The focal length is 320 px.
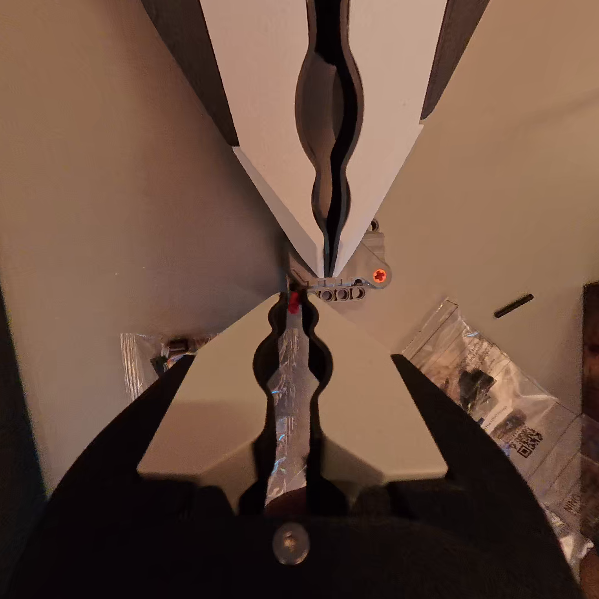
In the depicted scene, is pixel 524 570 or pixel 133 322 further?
pixel 133 322

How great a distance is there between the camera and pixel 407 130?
10.3 centimetres

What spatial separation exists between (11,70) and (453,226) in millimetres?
224

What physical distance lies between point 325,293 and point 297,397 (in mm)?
61

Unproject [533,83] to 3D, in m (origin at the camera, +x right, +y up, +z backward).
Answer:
(0.123, 0.113, -0.181)

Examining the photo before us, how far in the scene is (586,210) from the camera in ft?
0.623

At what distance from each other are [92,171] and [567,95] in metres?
0.250

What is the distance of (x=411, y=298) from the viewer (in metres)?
0.180

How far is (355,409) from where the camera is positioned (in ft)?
0.247

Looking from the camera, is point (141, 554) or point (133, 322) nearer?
point (141, 554)

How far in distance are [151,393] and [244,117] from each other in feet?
0.264

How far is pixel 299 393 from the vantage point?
174mm

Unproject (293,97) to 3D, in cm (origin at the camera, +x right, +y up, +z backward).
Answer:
(-0.2, 5.5, -9.3)

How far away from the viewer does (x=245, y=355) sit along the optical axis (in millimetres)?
92

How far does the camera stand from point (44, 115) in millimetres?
151

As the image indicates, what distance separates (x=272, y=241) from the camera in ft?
0.552

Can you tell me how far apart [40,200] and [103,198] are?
0.093 feet

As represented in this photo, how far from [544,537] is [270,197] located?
110 millimetres

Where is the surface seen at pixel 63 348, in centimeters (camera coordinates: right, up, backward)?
(-12.1, -2.6, -15.7)

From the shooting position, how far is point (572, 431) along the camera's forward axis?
169mm
